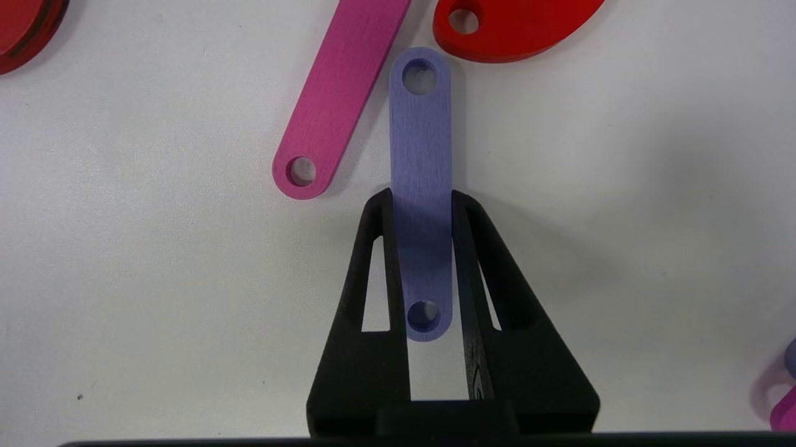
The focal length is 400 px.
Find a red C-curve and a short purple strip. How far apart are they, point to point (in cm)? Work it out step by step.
Red C-curve: at (516, 25), depth ≈ 11.4 cm
Short purple strip: at (420, 143), depth ≈ 11.2 cm
Gap across the image ≈ 4.4 cm
Depth gap = 11.4 - 11.2 = 0.2 cm
Total distance = √(gap across the image² + depth gap²) = √(4.4² + 0.2²) = 4.4 cm
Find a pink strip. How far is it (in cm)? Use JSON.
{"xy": [336, 100], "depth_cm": 11.7}
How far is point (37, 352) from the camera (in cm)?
13.5
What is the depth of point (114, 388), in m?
0.136
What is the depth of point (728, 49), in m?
0.120
